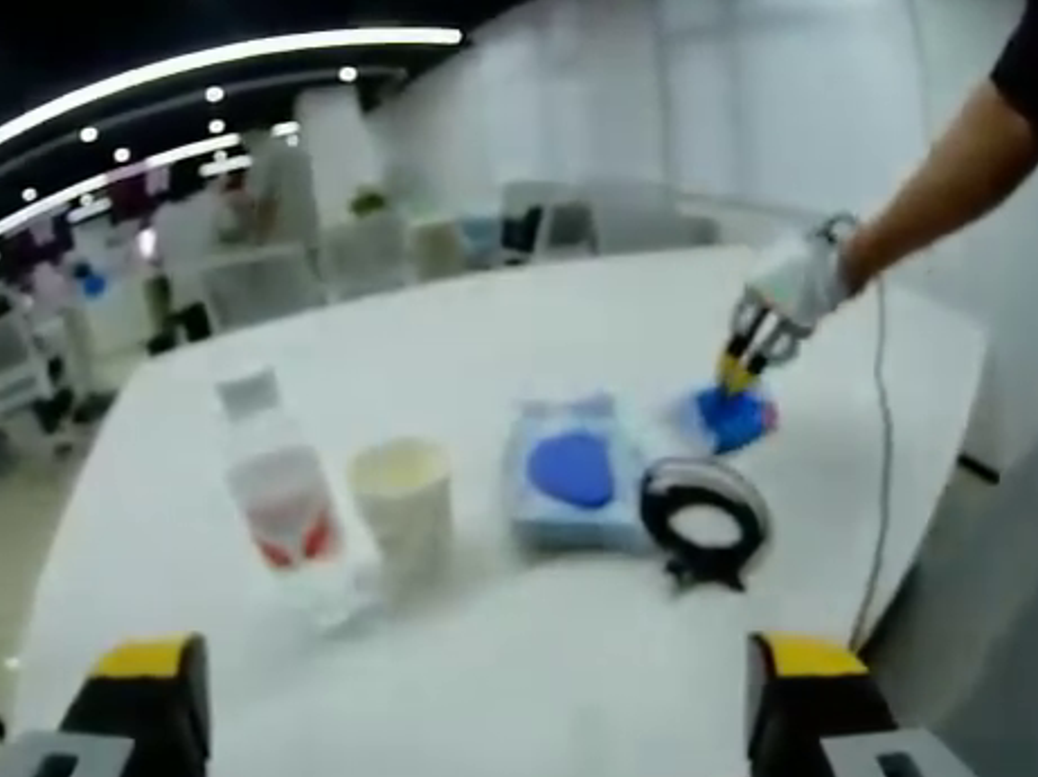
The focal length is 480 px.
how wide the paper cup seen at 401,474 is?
around 5.5 cm
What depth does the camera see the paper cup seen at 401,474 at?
around 31.7 cm
